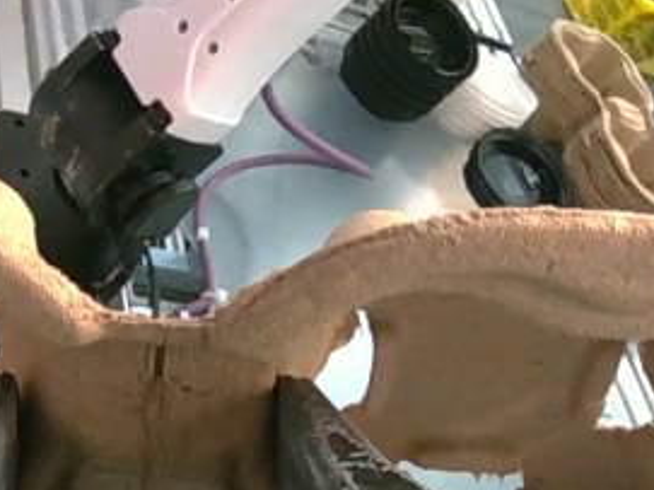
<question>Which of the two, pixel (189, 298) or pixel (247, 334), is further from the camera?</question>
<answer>pixel (189, 298)</answer>
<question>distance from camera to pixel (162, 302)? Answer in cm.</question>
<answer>approx. 61.8 cm</answer>
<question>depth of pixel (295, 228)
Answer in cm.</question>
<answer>approx. 73.1 cm</answer>
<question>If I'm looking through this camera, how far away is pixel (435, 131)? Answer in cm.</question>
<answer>approx. 91.2 cm</answer>
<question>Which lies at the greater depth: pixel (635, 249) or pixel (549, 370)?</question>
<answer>pixel (549, 370)</answer>
